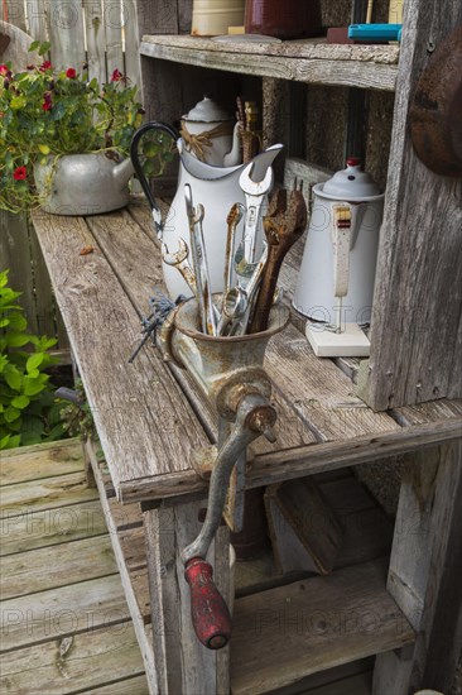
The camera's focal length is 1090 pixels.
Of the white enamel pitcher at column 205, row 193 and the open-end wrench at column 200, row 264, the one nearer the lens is the open-end wrench.
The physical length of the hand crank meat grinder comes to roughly 35.5 cm.
